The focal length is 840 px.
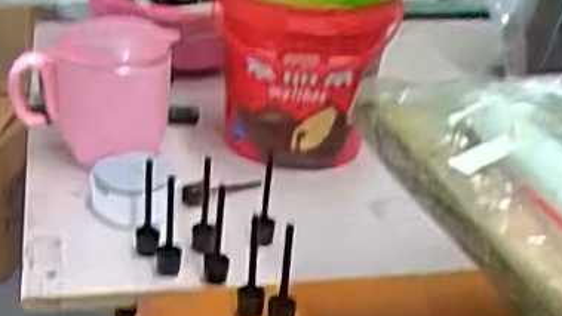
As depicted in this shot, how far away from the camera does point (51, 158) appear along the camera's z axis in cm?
60.2

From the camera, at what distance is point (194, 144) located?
2.092 feet

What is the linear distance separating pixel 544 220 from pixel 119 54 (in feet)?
1.096

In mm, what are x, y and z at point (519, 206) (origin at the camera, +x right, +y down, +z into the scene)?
(86, 18, 307)

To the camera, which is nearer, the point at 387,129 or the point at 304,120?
the point at 387,129

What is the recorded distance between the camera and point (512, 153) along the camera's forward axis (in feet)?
1.080

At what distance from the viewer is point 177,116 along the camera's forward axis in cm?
67.0

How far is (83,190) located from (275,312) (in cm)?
17.5

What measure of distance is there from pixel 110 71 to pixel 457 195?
0.309 meters

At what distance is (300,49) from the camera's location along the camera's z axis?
569 millimetres

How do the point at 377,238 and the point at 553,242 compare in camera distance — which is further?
the point at 377,238

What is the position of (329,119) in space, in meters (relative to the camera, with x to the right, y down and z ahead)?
(0.034, -0.027, 0.593)

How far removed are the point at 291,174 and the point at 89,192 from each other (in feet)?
0.502

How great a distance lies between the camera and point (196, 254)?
518mm

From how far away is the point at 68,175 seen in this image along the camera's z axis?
58.4cm

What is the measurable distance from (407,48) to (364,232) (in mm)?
390

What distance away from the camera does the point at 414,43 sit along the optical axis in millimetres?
930

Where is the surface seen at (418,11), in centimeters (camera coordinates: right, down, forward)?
(16.0, -17.1, 99.6)

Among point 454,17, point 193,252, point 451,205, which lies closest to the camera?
point 451,205

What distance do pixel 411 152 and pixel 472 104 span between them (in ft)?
0.113

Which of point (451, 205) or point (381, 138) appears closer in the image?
point (451, 205)

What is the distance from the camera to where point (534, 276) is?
10.96 inches

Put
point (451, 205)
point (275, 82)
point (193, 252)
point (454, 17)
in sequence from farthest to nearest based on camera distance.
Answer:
point (454, 17), point (275, 82), point (193, 252), point (451, 205)
